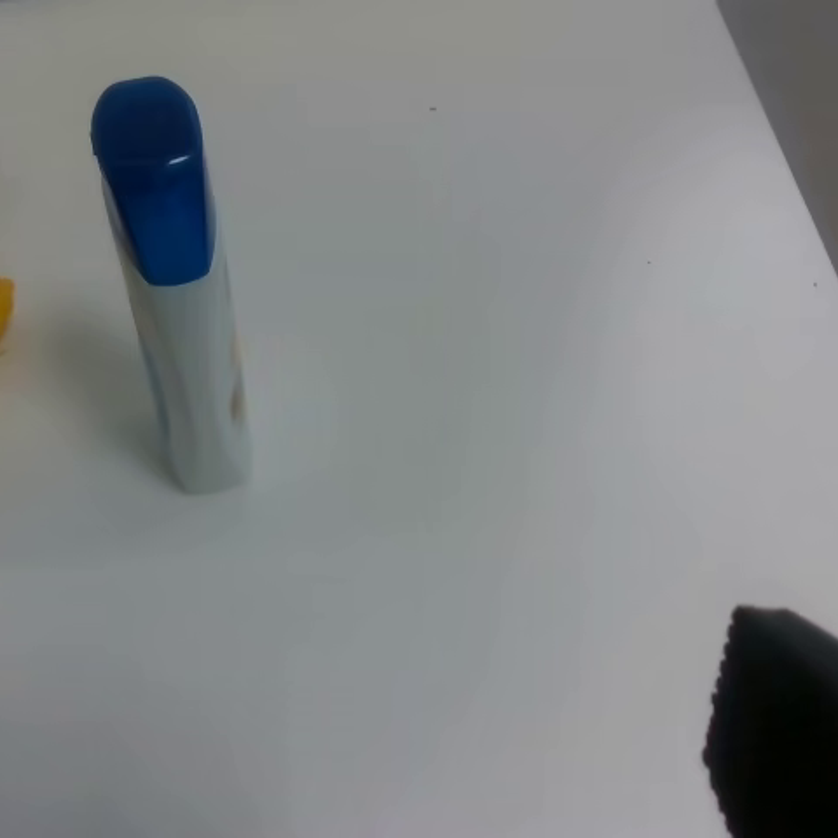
[request] Depth reading at the white blue-capped bottle @ (171, 288)? Roughly is fine. Tell me briefly.
[reply] 327 millimetres.
[request] Any idea how wide the white blue-capped bottle @ (171, 288) is? Roughly is fine. Tell me briefly.
[reply] 31 millimetres or so.
